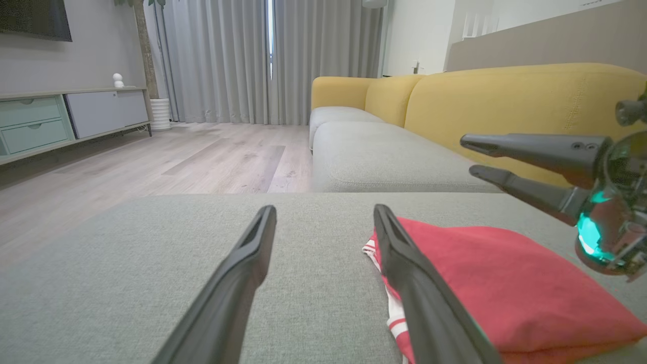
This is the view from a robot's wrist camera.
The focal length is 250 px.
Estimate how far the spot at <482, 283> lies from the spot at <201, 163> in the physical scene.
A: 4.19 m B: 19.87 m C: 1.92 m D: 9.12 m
C
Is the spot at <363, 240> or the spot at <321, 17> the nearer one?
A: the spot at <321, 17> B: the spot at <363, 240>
B
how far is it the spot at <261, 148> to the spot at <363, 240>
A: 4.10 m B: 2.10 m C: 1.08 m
B
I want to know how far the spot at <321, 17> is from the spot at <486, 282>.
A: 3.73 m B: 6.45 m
A
